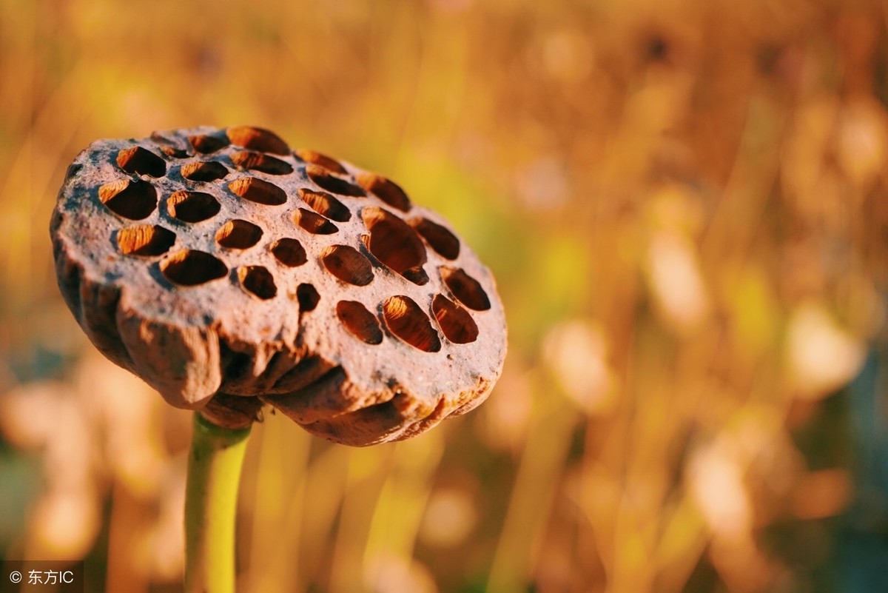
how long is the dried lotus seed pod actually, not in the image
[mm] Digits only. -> 95
